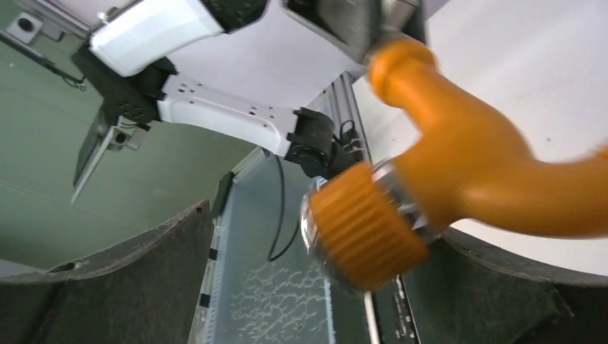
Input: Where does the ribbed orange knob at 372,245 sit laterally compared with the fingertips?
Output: Right: 1.9 cm.
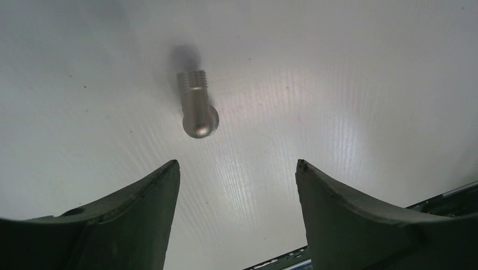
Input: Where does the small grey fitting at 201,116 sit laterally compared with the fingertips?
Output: Left: 2.5 cm.
